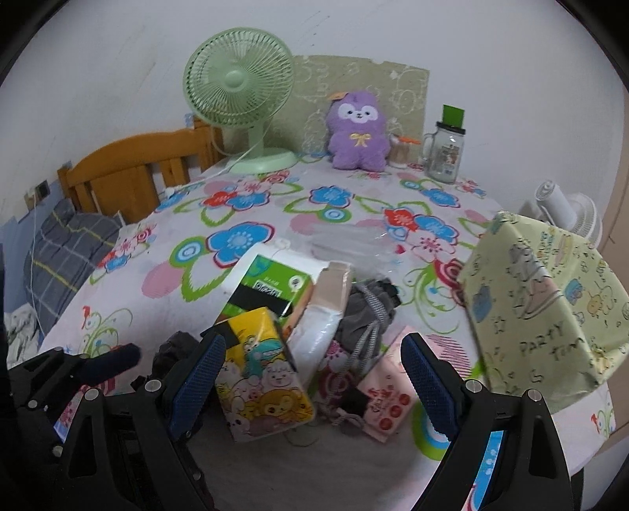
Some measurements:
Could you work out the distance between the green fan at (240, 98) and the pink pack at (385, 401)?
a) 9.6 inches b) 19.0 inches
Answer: b) 19.0 inches
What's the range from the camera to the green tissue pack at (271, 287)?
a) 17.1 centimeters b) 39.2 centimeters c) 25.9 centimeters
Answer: a) 17.1 centimeters
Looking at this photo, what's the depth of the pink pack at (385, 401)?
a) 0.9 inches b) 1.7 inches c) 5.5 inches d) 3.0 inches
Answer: c) 5.5 inches
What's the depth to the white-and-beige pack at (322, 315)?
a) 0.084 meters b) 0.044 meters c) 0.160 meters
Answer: c) 0.160 meters
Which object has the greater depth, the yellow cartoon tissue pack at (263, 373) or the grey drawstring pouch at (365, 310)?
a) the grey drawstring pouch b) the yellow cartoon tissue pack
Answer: a) the grey drawstring pouch
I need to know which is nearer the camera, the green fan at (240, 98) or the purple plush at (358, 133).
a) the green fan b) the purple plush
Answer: a) the green fan
